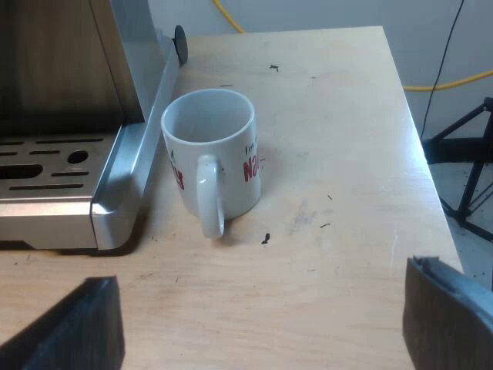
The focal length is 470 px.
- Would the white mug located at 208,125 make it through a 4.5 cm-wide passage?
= No
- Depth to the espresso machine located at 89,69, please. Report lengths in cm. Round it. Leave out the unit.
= 44
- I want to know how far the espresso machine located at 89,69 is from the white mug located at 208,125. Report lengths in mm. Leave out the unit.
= 120
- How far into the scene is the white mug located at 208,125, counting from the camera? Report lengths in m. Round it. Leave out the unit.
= 0.45
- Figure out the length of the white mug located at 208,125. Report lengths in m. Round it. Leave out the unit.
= 0.12
